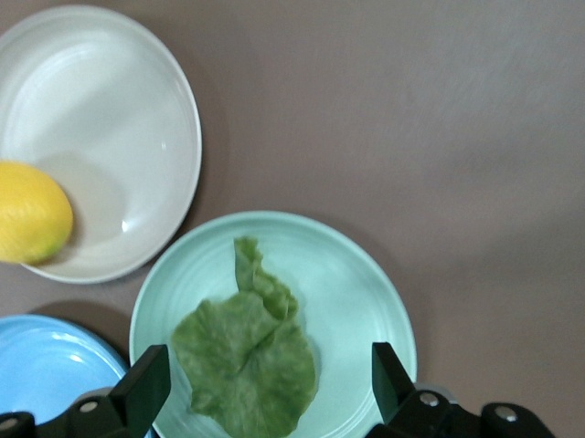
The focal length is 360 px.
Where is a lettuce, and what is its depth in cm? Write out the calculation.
Location: (246, 361)
Edge pixels: (179, 362), (299, 325)
Span in pixels = sqrt((299 - 179)^2 + (362 - 325)^2) = 126 px
Real span: about 9.0 cm
Distance from the camera = focal length * real span / span in pixels = 360 * 9.0 / 126 = 25.7 cm
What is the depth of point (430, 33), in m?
0.235
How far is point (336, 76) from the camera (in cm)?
24.6
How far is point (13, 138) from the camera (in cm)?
27.7
